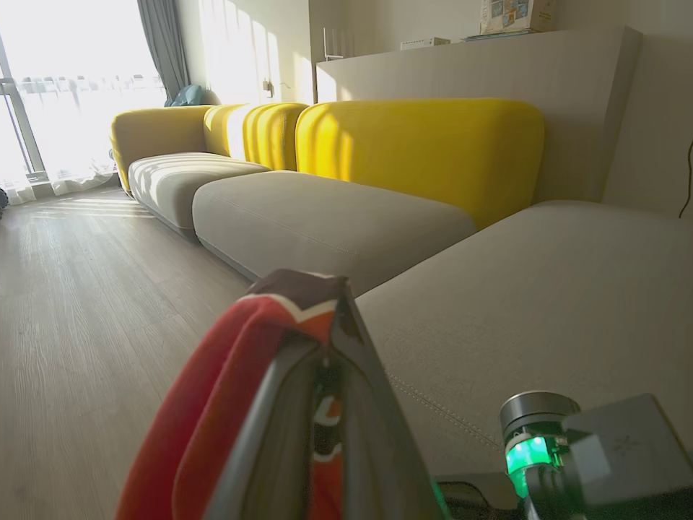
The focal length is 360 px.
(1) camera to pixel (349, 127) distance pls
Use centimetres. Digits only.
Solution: 157.4
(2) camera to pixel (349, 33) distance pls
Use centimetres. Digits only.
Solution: 217.3
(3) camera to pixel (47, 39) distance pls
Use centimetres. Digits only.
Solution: 270.8
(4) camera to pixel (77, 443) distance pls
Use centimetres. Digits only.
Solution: 79.1
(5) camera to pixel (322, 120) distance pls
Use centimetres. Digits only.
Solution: 170.9
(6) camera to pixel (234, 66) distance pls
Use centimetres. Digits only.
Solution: 276.5
